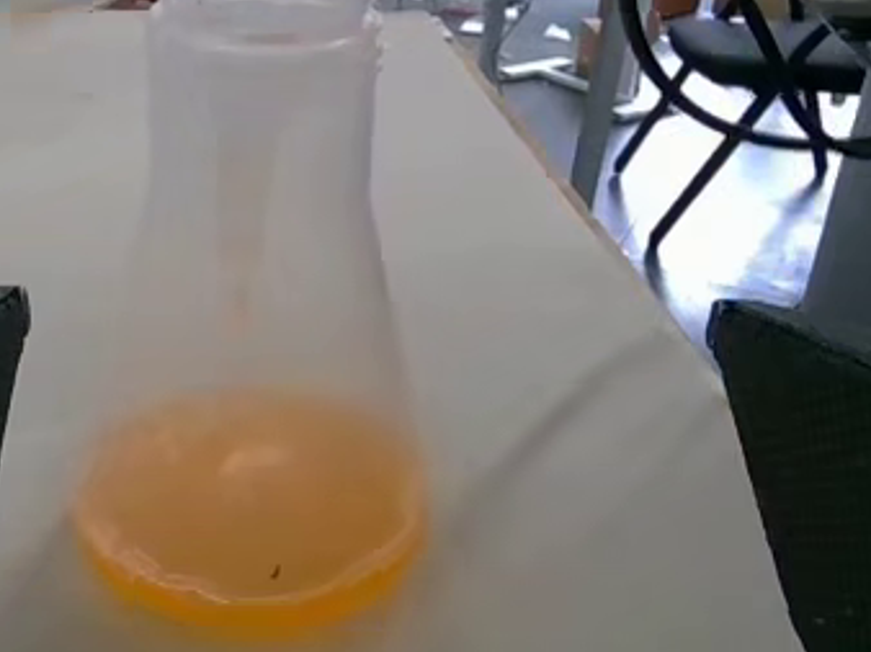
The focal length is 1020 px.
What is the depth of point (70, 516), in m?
0.246
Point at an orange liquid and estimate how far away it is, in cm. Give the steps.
Position in the image: (248, 532)
Edge pixels: (81, 495), (423, 524)
Size in pixels = √((423 − 81)² + (524 − 495)²) = 343 px
Real size ≈ 8.4 cm
Depth = focal length × real size ÷ size in pixels = 1020 × 8.4 ÷ 343 = 25.0 cm
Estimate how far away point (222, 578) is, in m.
0.226
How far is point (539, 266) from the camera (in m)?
0.380
